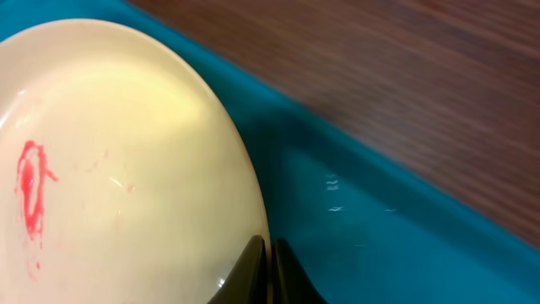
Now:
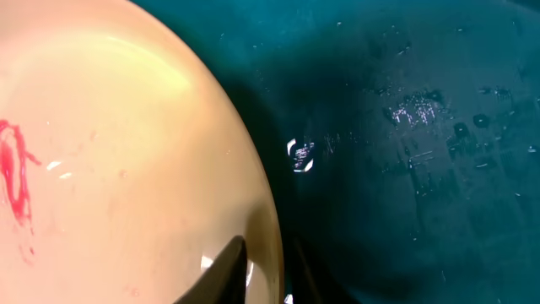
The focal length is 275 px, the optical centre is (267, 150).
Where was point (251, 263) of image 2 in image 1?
out of view
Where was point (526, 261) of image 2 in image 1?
out of view
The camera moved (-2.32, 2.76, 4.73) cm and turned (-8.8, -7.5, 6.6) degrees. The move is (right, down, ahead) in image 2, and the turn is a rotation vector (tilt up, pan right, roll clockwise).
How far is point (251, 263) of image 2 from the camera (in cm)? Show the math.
In image 1: out of view, so can't triangulate
Depth ≈ 9.9 cm
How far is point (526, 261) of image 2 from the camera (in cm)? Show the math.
In image 1: out of view, so can't triangulate
Depth ≈ 8.2 cm
